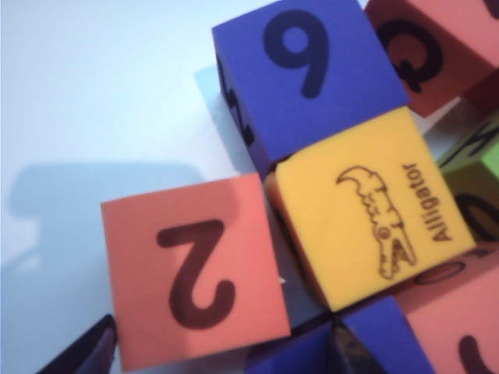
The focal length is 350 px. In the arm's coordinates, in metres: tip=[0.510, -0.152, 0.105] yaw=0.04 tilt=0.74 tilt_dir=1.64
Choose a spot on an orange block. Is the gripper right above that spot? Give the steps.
Orange block: pixel (198, 292)
Where the gripper would land: (225, 324)
Offset right in the image ≈ -0.008 m
Offset up in the image ≈ 0.008 m
Image right, in the arm's axes = (cos(yaw), sin(yaw)) = (cos(0.04), sin(0.04)) = (0.999, 0.040)
Image up, in the arm's axes = (-sin(yaw), cos(yaw)) = (-0.040, 0.999)
Move = offset right · image right + offset up · image up = -0.008 · (0.999, 0.040) + 0.008 · (-0.040, 0.999) = (-0.008, 0.008) m
Goal = tip + move = (0.510, -0.152) + (-0.008, 0.008) = (0.502, -0.144) m
Distance to move = √((-0.008)² + 0.008²) = 0.011 m
Lined up (within 0.02 m)? 0.011 < 0.02, so yes
